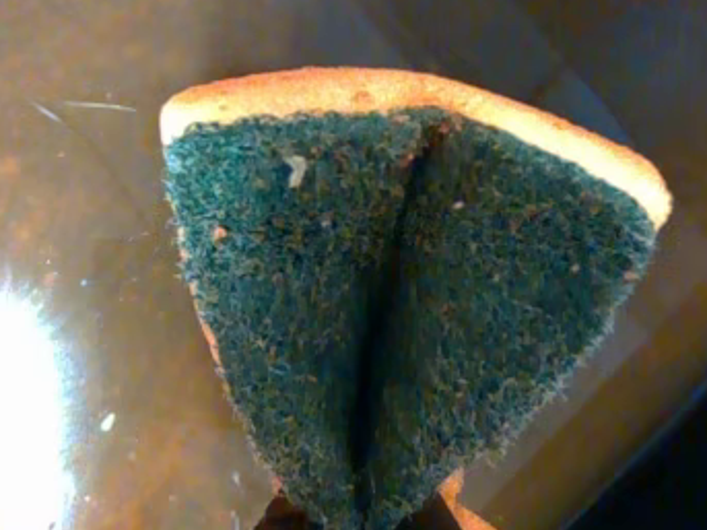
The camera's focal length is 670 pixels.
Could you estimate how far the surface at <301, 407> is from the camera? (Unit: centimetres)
approximately 7.8 cm

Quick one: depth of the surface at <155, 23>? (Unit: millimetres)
approximately 121 mm

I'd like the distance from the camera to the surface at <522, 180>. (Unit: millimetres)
approximately 78 mm

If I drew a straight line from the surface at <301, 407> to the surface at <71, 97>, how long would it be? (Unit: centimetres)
approximately 7.8 cm

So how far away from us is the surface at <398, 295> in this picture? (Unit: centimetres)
approximately 8.4 cm

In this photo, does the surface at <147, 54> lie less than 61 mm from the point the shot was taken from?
no

